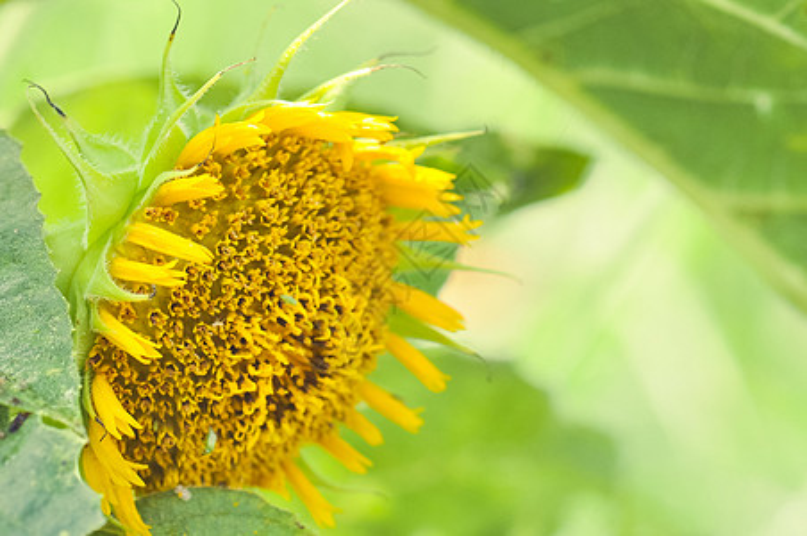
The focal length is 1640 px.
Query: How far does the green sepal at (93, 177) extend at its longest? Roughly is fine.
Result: 5 centimeters
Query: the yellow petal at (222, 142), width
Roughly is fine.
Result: 1 centimeter
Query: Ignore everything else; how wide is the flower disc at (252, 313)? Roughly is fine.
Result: 13 centimeters
